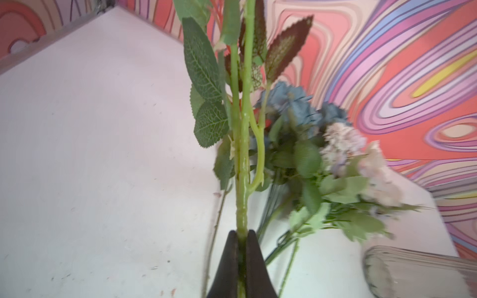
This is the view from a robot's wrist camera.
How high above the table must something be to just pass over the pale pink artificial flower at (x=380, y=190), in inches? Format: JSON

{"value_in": 6.4}

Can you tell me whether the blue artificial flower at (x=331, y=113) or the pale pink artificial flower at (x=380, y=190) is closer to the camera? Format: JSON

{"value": "pale pink artificial flower"}

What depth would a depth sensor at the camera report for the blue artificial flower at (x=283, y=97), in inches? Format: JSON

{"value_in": 11.4}

